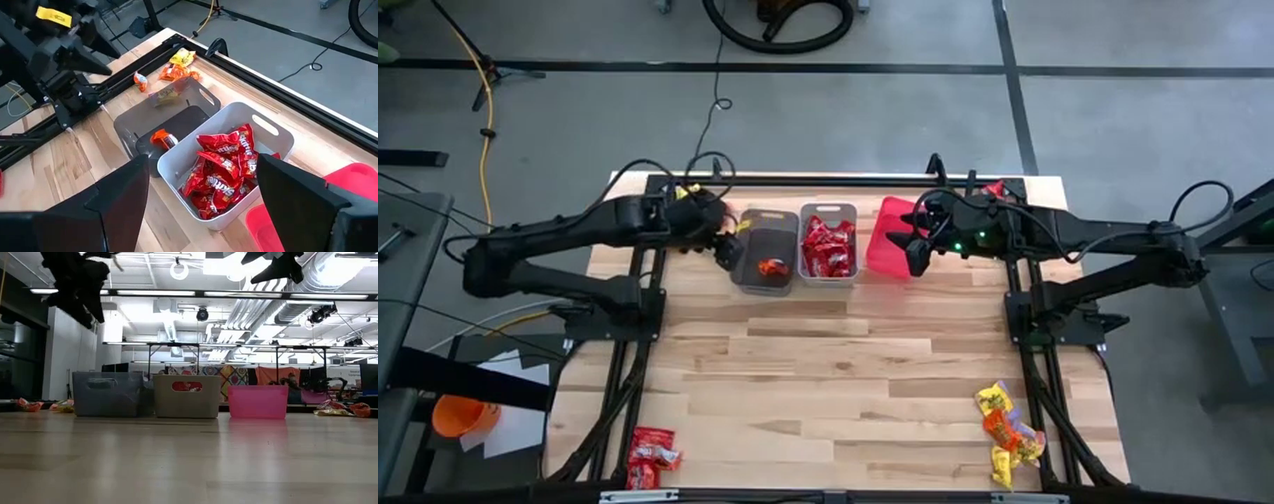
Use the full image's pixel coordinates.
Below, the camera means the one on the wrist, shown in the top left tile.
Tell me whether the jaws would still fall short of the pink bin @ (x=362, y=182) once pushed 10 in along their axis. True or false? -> False.
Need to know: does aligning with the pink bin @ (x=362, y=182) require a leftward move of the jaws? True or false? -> False.
